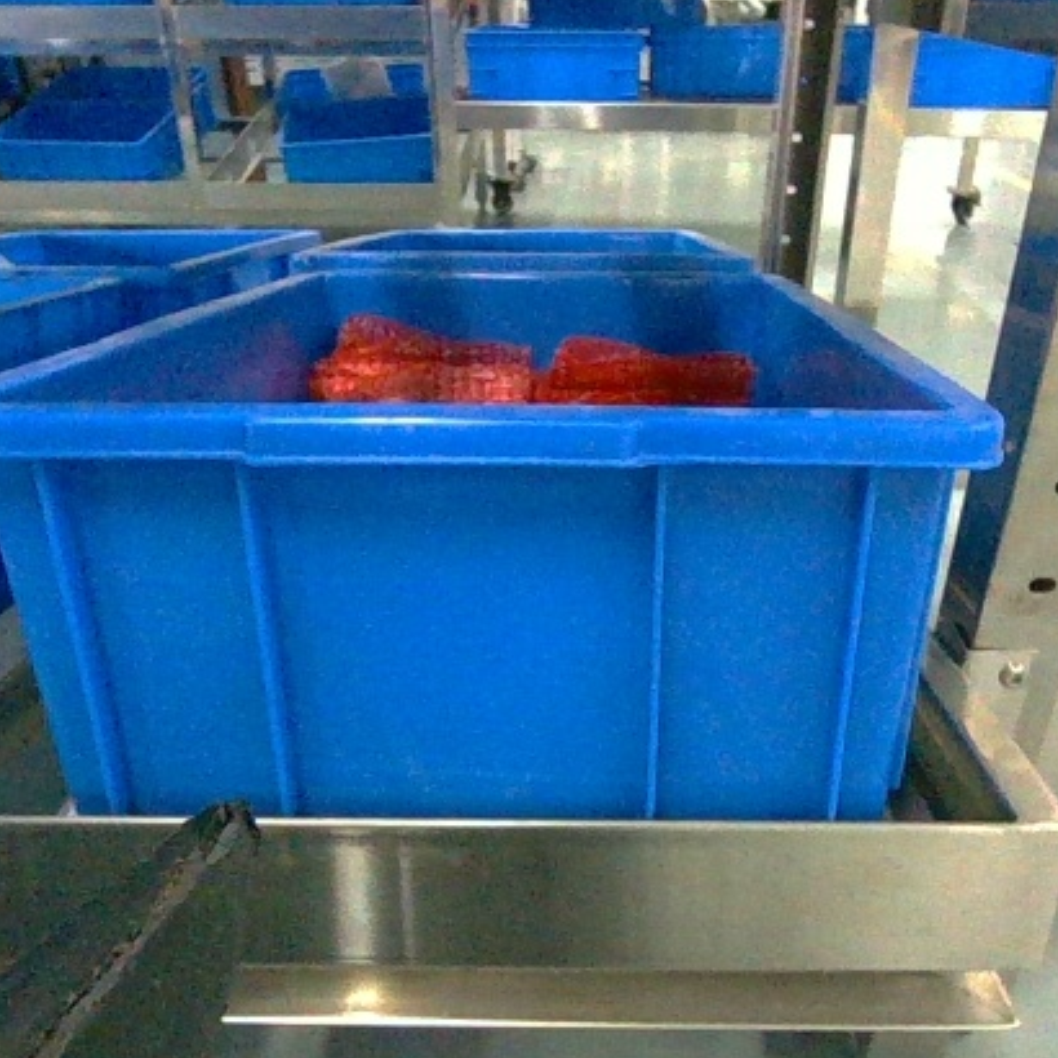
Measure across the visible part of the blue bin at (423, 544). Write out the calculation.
Real size ≈ 31.4 cm
Edges: (0, 541), (937, 548)
Size in pixels = √((937 - 0)² + (548 - 541)²) = 937 px
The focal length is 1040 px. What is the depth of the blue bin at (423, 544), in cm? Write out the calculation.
Depth = focal length × real size / size in pixels = 1040 × 31.4 / 937 = 34.9 cm
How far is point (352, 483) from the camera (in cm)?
32.9
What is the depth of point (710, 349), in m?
0.773
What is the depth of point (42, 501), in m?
0.335
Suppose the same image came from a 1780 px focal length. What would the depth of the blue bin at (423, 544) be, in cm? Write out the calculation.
Depth = focal length × real size / size in pixels = 1780 × 31.4 / 937 = 59.6 cm
